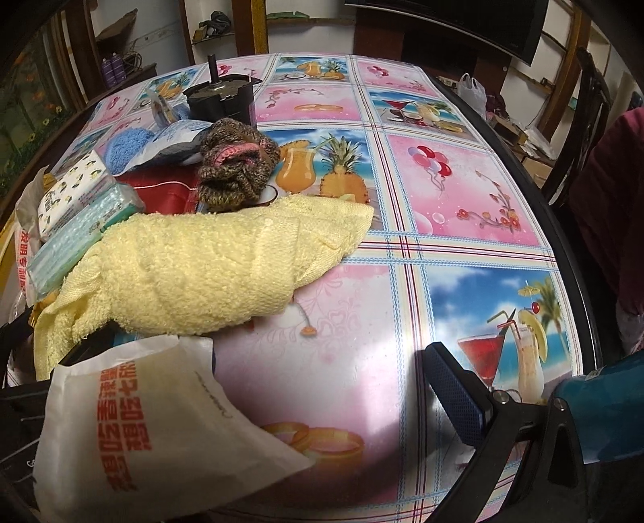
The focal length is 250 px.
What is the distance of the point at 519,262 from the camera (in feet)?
0.454

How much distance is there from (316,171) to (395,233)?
7.7 centimetres

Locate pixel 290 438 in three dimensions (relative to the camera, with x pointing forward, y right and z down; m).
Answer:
(0.092, -0.013, 0.074)

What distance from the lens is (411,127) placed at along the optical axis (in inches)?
8.66

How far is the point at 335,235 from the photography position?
0.122 metres

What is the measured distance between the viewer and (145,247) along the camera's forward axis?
0.259ft

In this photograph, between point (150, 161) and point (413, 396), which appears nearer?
point (413, 396)

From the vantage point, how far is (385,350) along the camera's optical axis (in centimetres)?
11.3

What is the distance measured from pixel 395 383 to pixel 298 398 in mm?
45

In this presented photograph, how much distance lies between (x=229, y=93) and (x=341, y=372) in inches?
8.30

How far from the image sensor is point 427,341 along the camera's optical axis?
11.5cm

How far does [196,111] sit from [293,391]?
20.9 centimetres

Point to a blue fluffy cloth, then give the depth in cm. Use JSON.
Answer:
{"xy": [125, 147], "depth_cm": 14.7}

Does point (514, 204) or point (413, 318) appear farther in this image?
point (514, 204)

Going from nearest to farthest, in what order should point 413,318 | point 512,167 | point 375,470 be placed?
point 375,470 < point 413,318 < point 512,167

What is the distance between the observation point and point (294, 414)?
9.8cm

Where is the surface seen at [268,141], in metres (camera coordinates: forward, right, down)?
(0.150, -0.035, -0.090)

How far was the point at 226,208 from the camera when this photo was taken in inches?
5.23

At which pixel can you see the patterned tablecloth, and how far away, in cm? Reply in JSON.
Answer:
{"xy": [463, 193], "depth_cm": 17.0}
